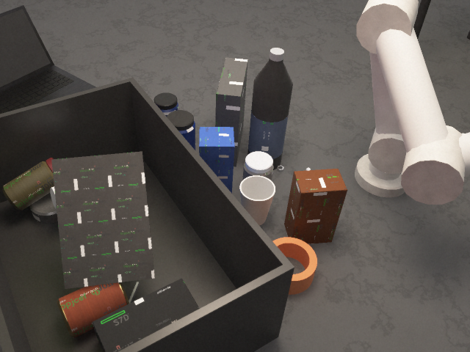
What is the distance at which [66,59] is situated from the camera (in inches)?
59.78

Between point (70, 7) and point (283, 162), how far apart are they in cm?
113.4

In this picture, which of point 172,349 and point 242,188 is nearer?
point 172,349

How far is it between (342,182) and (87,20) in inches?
48.87

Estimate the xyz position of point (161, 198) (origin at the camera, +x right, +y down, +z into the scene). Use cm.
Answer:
(-17.1, 5.2, 108.9)

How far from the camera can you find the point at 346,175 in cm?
117.8

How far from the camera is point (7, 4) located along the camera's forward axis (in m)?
1.786

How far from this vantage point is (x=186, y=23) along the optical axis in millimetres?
1739

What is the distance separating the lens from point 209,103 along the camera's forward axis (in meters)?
1.378

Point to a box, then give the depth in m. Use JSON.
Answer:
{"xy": [232, 99], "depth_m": 1.042}

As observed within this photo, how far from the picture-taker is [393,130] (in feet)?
3.370

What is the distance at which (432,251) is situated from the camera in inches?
40.02

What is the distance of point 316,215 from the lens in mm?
948

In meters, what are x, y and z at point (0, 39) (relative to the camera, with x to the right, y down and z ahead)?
(-0.675, -0.392, 1.342)

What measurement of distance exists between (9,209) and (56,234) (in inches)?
5.48

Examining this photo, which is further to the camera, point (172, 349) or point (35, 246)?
point (35, 246)

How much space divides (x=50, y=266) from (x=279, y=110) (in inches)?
23.08

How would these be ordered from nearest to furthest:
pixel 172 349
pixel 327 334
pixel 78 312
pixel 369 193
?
pixel 172 349 < pixel 78 312 < pixel 327 334 < pixel 369 193
